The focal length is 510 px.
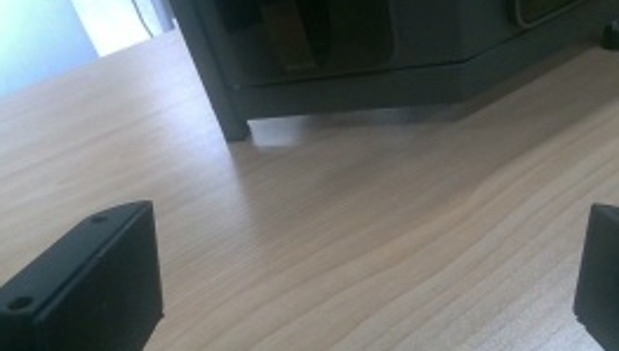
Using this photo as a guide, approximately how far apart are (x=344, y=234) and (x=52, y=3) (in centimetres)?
178.6

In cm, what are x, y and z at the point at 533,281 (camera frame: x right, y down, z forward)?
(6.9, 3.3, 15.4)

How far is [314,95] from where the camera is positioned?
0.245 metres

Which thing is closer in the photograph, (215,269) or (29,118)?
(215,269)

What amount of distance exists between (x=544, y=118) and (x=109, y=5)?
2.939m

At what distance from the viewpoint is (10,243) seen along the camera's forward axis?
0.245m

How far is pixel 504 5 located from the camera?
217mm

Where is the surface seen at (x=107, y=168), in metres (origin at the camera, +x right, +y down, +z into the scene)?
(-0.112, -0.004, 0.288)

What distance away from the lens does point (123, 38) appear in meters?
2.634

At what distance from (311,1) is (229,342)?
12.9cm

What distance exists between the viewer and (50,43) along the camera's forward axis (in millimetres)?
1708

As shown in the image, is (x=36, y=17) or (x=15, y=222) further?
(x=36, y=17)

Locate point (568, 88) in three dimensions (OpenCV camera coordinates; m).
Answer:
(0.125, -0.042, 0.245)

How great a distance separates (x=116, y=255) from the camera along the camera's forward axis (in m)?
0.082

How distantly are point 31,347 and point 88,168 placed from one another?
0.814 ft

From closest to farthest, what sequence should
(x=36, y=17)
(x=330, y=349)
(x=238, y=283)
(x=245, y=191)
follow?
(x=330, y=349)
(x=238, y=283)
(x=245, y=191)
(x=36, y=17)

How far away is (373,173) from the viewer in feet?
0.735

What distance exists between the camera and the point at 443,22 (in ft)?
0.685

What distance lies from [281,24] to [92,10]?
2980 millimetres

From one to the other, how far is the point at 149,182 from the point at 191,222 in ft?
0.169

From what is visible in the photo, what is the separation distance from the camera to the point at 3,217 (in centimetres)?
26.9

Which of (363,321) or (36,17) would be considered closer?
(363,321)

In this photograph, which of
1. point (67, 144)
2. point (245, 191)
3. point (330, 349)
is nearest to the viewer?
point (330, 349)
